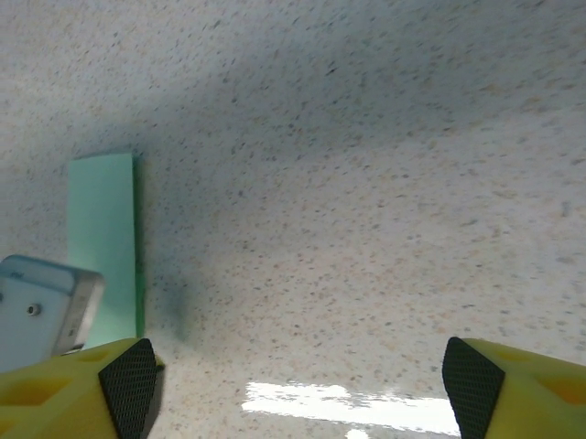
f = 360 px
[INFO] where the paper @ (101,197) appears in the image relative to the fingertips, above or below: above
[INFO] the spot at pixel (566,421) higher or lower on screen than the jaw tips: lower
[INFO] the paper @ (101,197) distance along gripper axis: 22.8 cm
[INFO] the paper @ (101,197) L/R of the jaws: left
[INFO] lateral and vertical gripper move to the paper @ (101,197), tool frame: left 17.6 cm and down 4.8 cm
